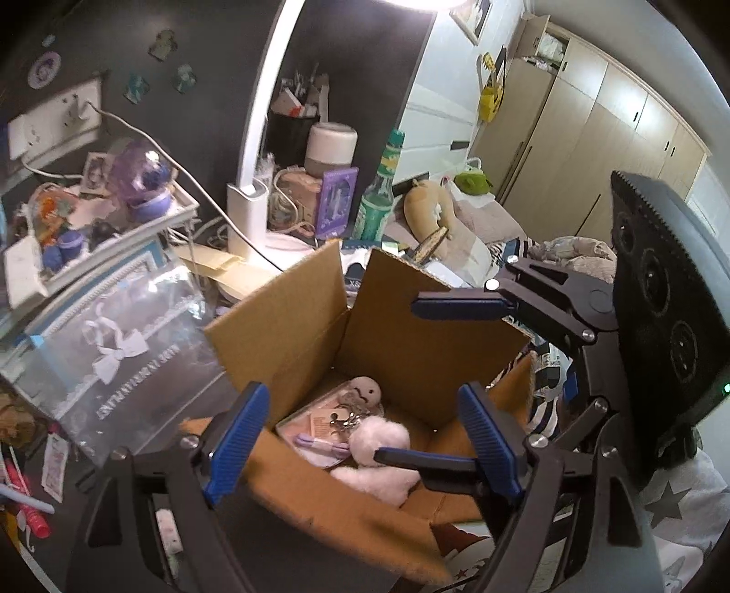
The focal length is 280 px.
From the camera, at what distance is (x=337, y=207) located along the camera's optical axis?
1.680 feet

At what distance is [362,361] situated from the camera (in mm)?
302

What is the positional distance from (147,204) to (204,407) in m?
0.227

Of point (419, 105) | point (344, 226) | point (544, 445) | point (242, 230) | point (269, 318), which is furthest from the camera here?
point (419, 105)

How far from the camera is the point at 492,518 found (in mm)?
71

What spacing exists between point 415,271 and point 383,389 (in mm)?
157

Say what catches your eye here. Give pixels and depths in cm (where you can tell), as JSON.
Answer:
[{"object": "small round doll", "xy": [365, 389], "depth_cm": 27.6}, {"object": "cardboard box", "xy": [402, 346], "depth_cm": 26.3}, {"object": "pink fluffy toy", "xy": [379, 441]}]

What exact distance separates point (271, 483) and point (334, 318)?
0.529ft

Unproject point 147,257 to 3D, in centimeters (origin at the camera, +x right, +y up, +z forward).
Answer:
(-23.5, 5.6, 23.4)

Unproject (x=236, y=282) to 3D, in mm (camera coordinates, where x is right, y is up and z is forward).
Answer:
(-175, 36, 357)

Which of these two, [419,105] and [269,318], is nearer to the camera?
[269,318]

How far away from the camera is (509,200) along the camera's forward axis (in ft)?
7.236

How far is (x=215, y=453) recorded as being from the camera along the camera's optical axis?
69mm

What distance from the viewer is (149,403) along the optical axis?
0.214 m

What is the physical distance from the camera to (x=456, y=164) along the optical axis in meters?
1.437

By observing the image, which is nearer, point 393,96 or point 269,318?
point 269,318

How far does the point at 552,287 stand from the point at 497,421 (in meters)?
0.093

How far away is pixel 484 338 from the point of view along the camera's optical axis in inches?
8.46
